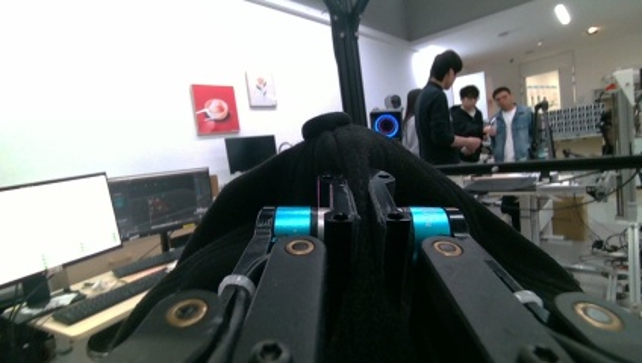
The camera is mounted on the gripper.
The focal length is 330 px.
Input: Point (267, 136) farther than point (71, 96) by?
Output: 1.20 metres
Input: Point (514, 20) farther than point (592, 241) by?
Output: 2.21 metres
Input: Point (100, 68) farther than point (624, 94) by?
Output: 0.88 metres
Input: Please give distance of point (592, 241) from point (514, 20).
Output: 3.81 metres
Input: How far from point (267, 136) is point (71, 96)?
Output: 1.75 metres
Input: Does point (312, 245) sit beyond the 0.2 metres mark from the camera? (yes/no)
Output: no
